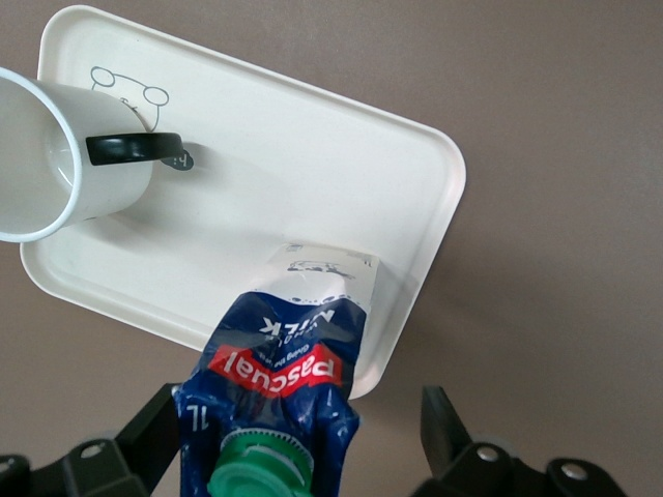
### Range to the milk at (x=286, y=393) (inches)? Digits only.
5.6

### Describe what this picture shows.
A white mug with a black handle and a blue Pascual milk package with a green cap are seen from above at a white tray on a brownish surface, with black gripper parts at the bottom edge.

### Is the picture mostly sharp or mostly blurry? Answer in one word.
Sharp

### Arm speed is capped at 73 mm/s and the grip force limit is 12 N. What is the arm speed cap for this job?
The arm speed is capped at 73 mm/s.

